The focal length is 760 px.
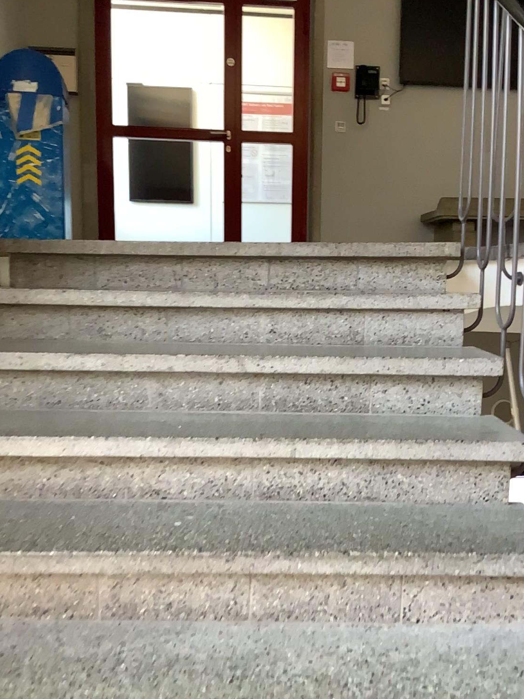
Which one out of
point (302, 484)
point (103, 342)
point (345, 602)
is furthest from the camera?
point (103, 342)

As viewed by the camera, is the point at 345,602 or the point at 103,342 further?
the point at 103,342

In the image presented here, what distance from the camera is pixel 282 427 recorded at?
190cm

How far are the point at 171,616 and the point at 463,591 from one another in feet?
1.94

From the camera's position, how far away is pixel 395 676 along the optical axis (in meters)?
1.31

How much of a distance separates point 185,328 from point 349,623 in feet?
3.77

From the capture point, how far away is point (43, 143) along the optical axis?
431 centimetres

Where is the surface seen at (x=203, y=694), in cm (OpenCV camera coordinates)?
(-10, 58, 125)

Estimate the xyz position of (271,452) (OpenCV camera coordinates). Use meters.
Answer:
(0.02, 0.24, 1.78)

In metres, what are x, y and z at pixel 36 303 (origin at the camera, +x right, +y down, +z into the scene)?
(-0.74, -0.15, 2.50)

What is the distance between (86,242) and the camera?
8.95 feet

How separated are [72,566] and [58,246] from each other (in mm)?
1478

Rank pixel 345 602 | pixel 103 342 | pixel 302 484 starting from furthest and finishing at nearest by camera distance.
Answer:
pixel 103 342
pixel 302 484
pixel 345 602

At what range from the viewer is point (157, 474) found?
6.12ft

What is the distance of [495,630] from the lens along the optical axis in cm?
148

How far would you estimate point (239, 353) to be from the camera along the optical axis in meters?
2.26

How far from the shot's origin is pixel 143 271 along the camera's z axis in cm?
264

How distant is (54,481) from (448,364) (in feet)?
3.73

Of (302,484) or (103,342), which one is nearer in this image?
(302,484)

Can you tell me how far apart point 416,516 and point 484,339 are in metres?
0.81

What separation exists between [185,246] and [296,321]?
529 millimetres

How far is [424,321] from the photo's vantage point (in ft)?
7.80
